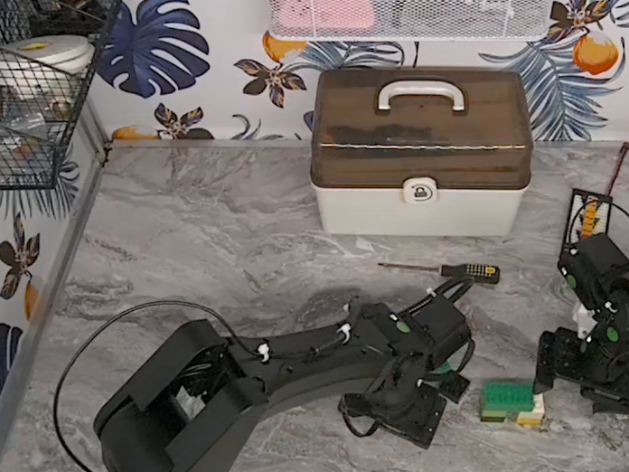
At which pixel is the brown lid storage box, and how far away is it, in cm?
(394, 152), 94.5 cm
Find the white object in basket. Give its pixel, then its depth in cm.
(53, 58), 81.7 cm
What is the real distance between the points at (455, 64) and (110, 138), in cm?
65.4
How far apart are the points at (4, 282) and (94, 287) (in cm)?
12.3
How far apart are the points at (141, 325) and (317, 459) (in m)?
0.336
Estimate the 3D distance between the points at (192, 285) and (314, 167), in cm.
26.9
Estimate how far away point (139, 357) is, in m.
0.968
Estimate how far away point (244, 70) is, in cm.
115.8
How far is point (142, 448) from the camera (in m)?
0.489
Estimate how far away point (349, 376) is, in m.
0.607
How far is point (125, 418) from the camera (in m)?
0.504
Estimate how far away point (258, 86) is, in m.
1.179
